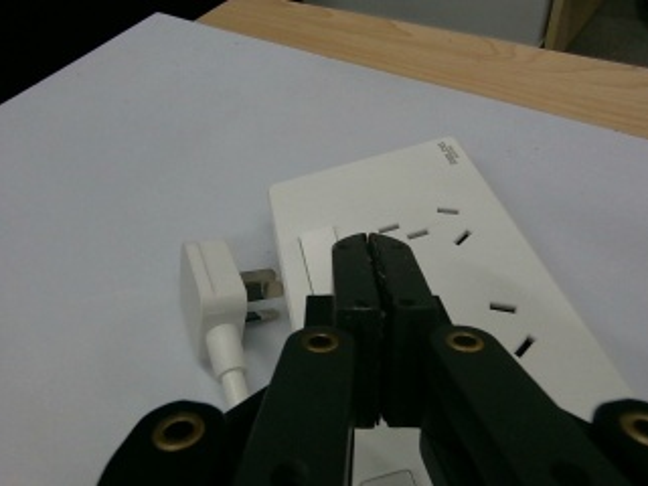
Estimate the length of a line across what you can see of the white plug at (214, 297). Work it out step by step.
Real size ≈ 4.9 cm
Opposite edges: (213, 241), (216, 375)
Size in pixels = √((216 − 213)² + (375 − 241)²) = 134 px
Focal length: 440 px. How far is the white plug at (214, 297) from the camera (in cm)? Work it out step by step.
Distance from the camera = focal length × real size / size in pixels = 440 × 4.9 / 134 = 16.1 cm
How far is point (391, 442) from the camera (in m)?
0.116
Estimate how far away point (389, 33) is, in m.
0.351
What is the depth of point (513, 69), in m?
0.293
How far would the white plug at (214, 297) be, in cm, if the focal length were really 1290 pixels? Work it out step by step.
Distance from the camera = focal length × real size / size in pixels = 1290 × 4.9 / 134 = 47.2 cm
